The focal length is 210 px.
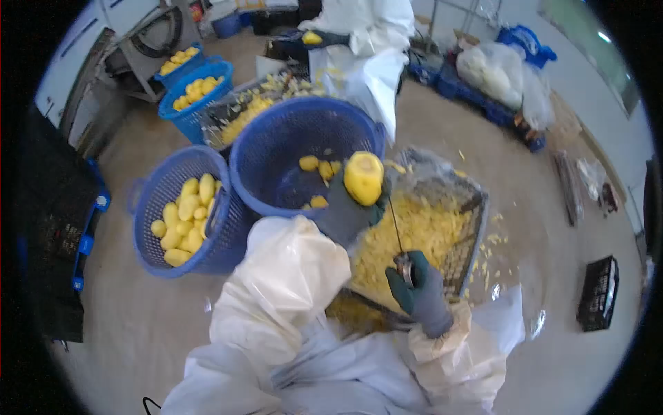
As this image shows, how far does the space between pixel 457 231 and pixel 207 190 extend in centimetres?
93.7

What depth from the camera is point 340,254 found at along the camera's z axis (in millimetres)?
295

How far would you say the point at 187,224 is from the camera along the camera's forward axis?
2.007 feet

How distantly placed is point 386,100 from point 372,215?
13.77 inches

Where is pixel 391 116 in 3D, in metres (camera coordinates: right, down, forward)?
(0.144, -0.252, 0.520)

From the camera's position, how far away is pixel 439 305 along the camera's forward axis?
0.929ft

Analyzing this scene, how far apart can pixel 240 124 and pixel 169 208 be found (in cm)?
52.5

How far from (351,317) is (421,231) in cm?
40.0

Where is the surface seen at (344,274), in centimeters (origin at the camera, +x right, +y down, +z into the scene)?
(1.1, 9.7, 31.0)

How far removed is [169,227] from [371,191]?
0.70 meters

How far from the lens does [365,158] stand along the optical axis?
13.99 inches

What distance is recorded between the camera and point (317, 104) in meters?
0.66

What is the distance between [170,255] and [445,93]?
5.271ft

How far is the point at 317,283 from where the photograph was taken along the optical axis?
31.2 cm

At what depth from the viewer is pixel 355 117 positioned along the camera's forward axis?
0.65 m

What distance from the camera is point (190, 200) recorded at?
640 mm

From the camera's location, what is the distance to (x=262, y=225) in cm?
37.6

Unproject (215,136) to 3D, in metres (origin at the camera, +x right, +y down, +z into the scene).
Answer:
(-0.528, -0.313, 0.764)
